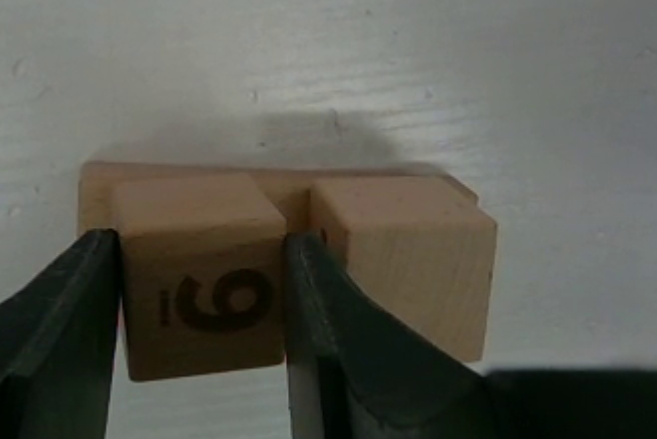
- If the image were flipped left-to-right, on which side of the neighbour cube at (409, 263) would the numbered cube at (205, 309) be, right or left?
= right
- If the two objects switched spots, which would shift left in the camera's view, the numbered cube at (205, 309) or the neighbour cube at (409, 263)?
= the neighbour cube
